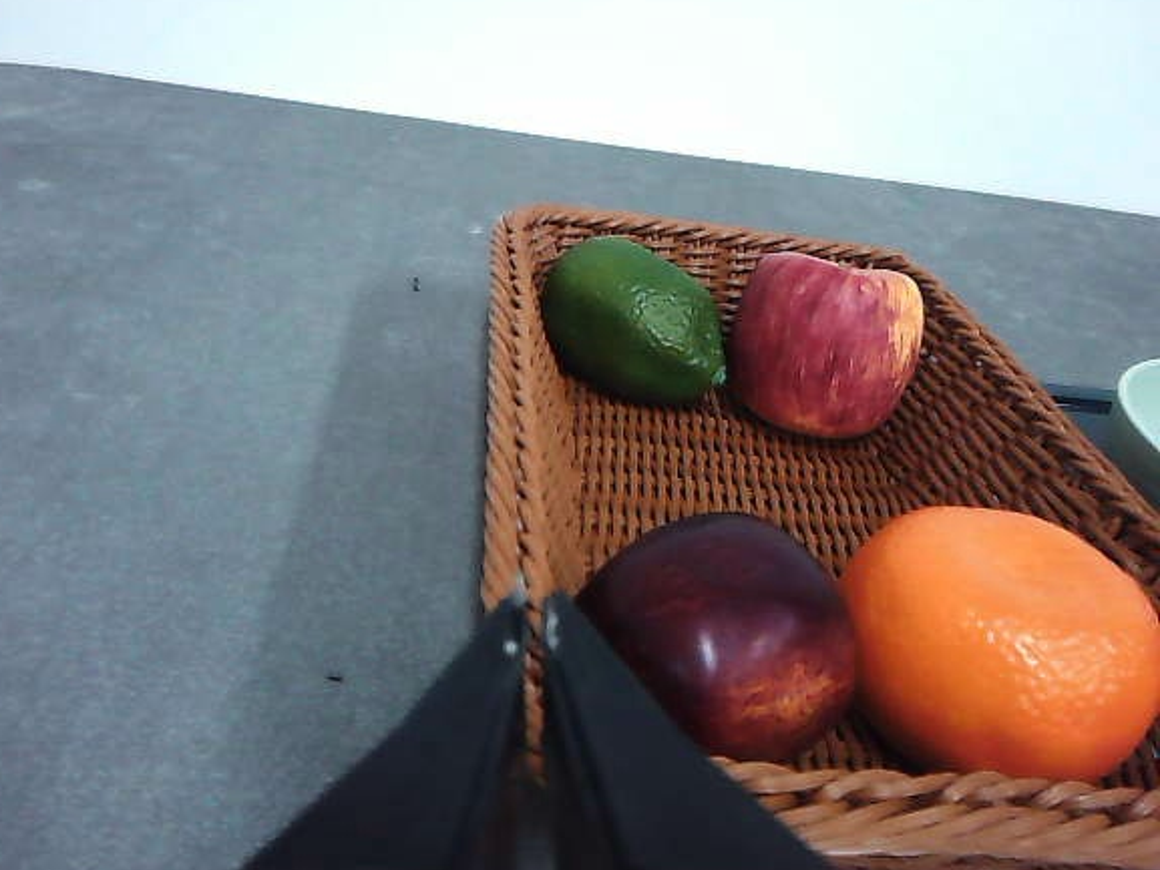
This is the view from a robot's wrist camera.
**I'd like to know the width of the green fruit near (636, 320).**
0.060m

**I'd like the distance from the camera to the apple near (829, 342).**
0.335m

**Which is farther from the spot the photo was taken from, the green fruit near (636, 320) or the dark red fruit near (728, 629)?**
the green fruit

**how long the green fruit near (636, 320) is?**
0.084m

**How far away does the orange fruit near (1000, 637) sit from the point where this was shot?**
0.212m

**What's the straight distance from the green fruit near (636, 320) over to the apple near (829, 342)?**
0.071m

